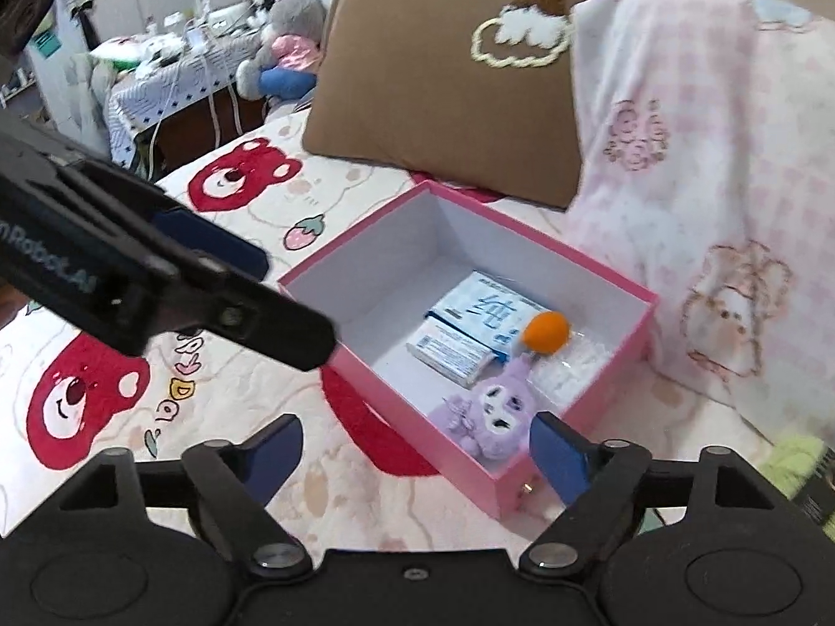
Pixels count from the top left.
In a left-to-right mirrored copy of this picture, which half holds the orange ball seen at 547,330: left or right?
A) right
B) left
B)
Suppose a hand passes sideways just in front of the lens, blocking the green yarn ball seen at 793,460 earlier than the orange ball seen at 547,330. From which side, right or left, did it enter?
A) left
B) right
B)
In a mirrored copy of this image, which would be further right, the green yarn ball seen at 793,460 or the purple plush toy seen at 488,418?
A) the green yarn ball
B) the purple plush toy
B)
